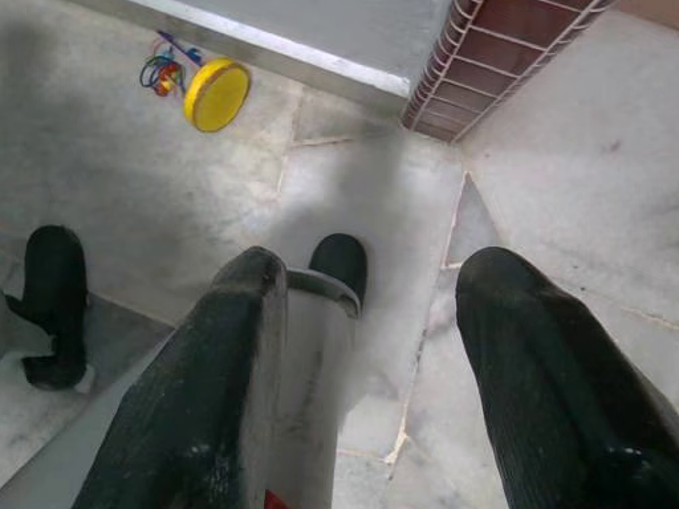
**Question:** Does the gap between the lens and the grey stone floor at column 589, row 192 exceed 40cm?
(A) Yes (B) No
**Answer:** A

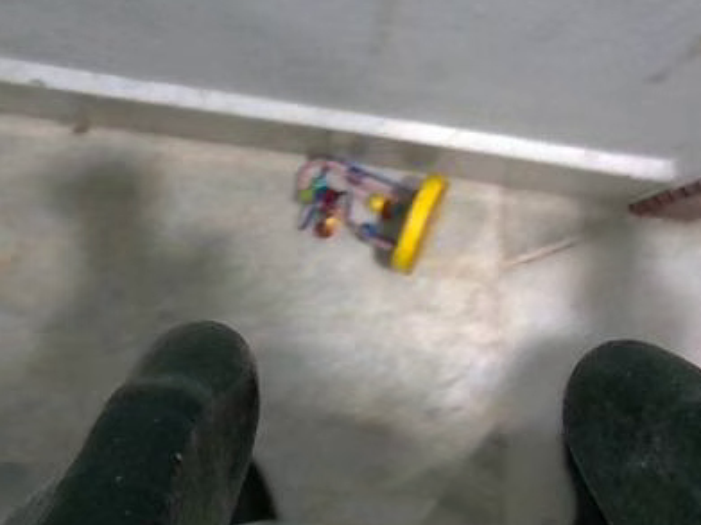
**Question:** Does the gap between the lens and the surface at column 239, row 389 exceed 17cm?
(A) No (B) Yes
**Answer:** A

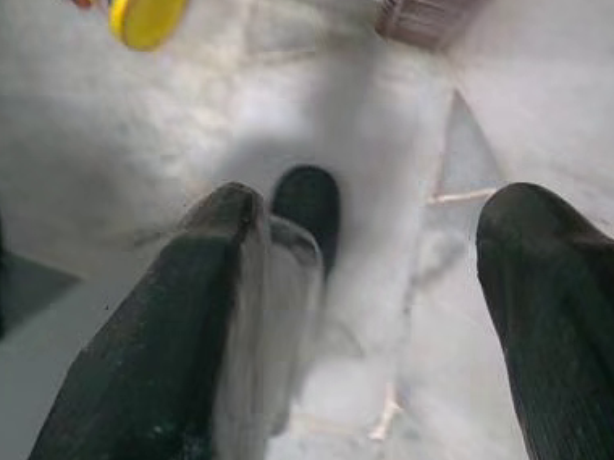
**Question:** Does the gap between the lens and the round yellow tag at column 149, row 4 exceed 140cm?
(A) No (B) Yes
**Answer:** A

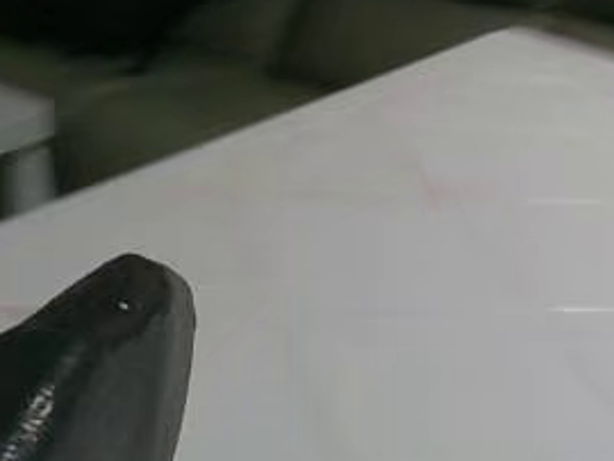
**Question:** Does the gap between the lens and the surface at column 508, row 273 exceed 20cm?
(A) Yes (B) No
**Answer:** A

